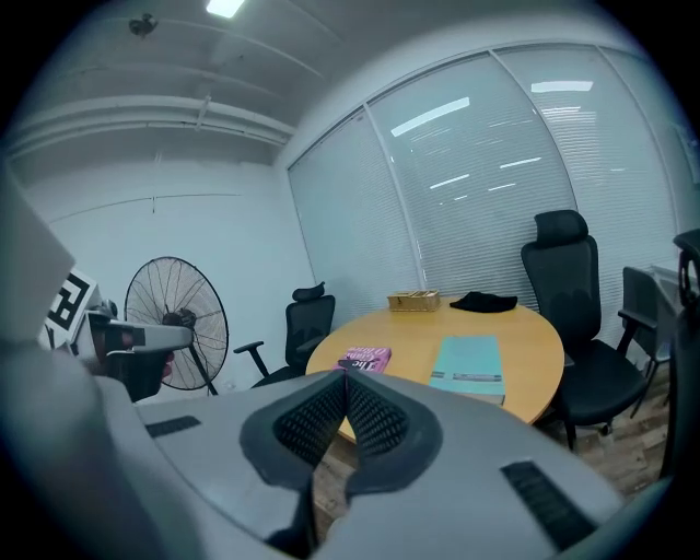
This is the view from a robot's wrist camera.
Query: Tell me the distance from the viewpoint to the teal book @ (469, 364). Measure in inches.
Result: around 13.0 in
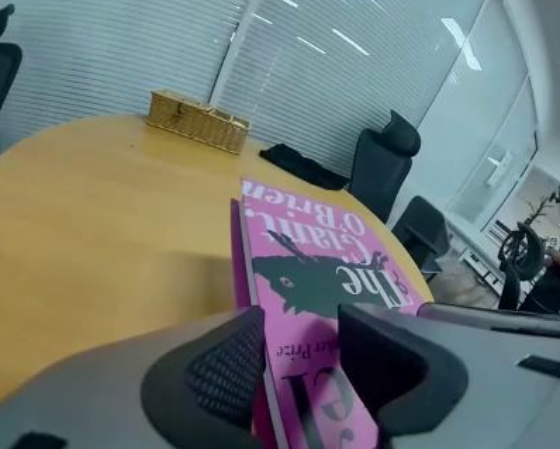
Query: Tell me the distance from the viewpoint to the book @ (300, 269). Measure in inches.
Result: around 5.4 in
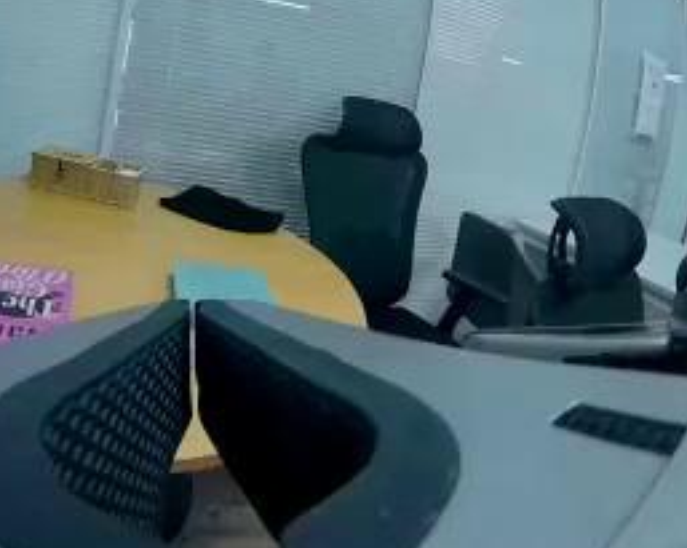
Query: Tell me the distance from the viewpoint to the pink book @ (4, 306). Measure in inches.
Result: around 16.5 in
